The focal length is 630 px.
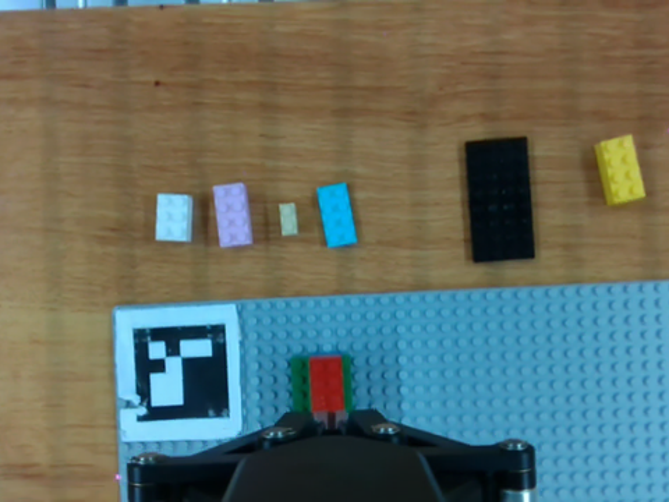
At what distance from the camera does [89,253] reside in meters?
0.346

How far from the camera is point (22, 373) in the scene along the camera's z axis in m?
0.347

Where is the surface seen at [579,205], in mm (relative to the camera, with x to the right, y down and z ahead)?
(130, -24, 335)

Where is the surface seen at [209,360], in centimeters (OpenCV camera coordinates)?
(-6.7, 5.9, 33.9)

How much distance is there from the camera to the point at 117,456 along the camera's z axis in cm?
34.4

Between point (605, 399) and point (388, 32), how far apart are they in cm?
22.6

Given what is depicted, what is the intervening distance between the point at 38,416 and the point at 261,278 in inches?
5.68

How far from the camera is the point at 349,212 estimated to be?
13.20 inches

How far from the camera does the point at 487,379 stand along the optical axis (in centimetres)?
33.4

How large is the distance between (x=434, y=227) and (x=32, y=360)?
231mm

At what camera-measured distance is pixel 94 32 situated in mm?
347

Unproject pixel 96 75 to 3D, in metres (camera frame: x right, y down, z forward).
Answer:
(-0.130, -0.095, 0.346)

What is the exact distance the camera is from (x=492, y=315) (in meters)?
0.335

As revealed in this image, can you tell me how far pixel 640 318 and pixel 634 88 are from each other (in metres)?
0.121

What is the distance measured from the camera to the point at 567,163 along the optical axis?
33.6 centimetres

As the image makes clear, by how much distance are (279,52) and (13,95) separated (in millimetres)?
148

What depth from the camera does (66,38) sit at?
34.7cm

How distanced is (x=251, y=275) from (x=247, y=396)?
6.6cm
